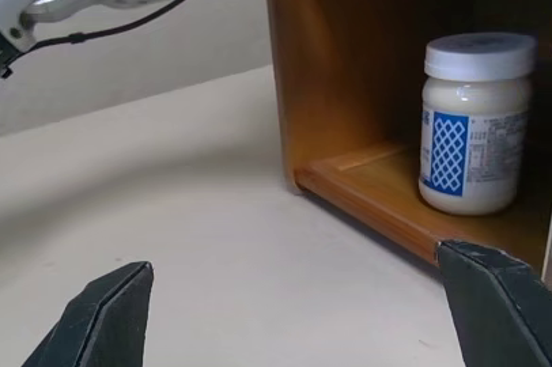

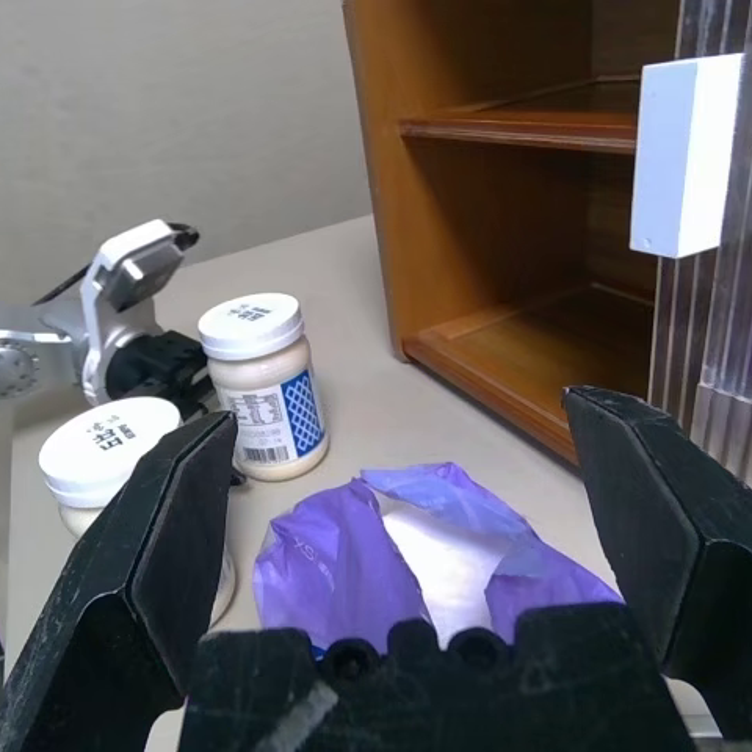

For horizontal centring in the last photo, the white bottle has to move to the right.
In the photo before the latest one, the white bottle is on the right.
